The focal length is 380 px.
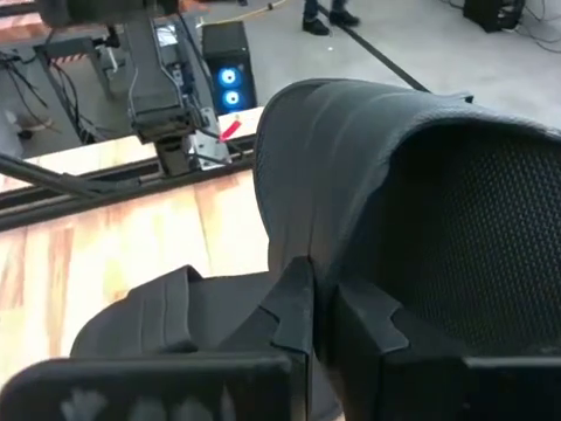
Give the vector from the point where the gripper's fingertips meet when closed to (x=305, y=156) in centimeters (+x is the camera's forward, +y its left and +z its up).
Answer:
(2.0, 0.5, 3.6)

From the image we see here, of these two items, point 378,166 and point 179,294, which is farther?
point 179,294

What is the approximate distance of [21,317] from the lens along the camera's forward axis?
0.48 m

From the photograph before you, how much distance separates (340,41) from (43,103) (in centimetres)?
239.7

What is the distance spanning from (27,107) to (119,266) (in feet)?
4.84

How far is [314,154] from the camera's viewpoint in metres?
0.12

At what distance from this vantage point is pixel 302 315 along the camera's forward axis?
2.83 inches

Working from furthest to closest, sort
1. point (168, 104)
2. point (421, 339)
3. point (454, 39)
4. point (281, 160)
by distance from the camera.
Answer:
point (454, 39), point (168, 104), point (281, 160), point (421, 339)

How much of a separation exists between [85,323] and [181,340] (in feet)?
0.54

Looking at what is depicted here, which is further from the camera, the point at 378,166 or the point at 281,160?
the point at 281,160

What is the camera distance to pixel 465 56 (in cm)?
277.1

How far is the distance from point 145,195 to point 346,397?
593 millimetres

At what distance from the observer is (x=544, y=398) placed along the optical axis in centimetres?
3.5

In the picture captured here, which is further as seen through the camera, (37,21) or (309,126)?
(37,21)

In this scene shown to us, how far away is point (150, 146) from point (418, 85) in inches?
89.38

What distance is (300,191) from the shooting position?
4.92 inches

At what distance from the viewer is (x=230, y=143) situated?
671 mm

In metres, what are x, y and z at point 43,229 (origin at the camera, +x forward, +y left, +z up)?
(0.586, 0.361, -0.029)

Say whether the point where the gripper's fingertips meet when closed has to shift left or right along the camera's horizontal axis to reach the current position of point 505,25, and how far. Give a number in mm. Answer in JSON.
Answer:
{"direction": "right", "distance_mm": 1808}

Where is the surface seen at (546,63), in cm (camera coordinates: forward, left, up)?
(259.3, -186.2, 102.7)

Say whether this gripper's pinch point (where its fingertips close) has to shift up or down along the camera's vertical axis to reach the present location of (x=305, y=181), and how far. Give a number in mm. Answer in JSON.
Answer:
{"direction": "up", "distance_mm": 27}

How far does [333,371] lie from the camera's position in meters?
0.09

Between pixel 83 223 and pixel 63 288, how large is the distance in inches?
4.68

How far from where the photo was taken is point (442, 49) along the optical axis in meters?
2.88

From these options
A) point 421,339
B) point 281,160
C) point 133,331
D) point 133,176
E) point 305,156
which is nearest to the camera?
point 421,339

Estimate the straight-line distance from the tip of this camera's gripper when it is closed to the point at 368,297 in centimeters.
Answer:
3.0

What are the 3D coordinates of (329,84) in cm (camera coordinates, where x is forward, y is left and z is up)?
(14.5, -1.9, 4.8)
